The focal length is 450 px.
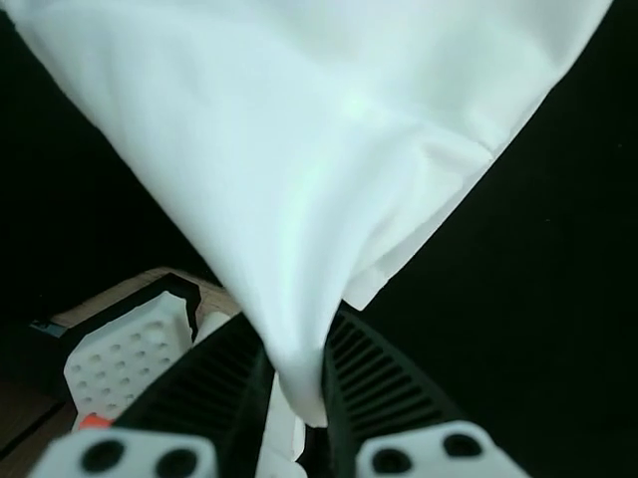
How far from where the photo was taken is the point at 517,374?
0.207 meters

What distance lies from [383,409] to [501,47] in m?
0.117

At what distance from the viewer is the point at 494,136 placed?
148 mm

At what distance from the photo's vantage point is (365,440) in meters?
0.081

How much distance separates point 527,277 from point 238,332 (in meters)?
0.128

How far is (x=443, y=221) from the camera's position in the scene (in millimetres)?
174

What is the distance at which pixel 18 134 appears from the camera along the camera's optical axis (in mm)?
165

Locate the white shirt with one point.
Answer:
(319,160)

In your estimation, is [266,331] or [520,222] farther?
[520,222]

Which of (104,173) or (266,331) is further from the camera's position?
(104,173)

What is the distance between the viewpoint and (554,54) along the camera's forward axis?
0.143 meters

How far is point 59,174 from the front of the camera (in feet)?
0.563

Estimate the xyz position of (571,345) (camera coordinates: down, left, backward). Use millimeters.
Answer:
(47, -107, -200)

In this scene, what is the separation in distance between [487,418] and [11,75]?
24.5 centimetres

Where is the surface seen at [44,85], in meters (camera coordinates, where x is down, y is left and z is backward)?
(-0.054, 0.099, -0.157)

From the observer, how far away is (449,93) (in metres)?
0.145

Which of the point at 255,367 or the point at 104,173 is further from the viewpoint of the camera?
the point at 104,173

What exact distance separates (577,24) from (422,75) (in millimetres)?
51
